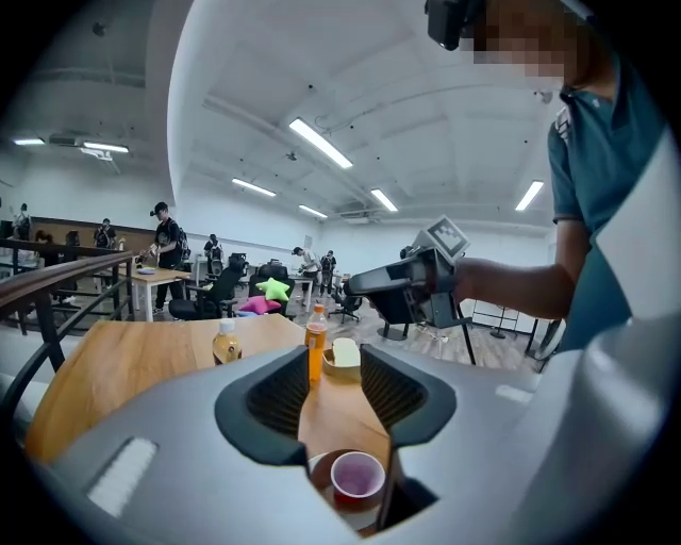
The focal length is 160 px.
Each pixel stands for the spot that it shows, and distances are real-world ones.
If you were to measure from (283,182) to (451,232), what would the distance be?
5410 mm

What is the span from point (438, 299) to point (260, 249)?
602.7 centimetres

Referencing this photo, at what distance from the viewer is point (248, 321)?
2.619ft

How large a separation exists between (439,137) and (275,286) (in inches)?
148.63

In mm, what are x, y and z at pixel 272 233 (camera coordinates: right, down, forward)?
(-2381, -1363, 5642)

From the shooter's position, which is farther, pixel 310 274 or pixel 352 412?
pixel 310 274

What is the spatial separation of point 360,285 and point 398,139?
3692 mm

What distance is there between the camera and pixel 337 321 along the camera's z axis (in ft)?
10.275

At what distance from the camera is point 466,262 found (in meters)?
0.204

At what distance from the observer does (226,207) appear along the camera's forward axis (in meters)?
4.324

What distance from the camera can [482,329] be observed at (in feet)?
10.431

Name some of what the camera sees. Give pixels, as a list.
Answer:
- cup (358, 479)

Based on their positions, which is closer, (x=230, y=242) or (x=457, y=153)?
(x=457, y=153)

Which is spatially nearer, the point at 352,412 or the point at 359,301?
the point at 352,412

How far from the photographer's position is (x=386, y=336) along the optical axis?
2.632 metres

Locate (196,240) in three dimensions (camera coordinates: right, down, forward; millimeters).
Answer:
(-4230, -910, 3865)

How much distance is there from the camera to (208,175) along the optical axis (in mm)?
3602

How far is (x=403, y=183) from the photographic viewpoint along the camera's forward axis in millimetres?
4008
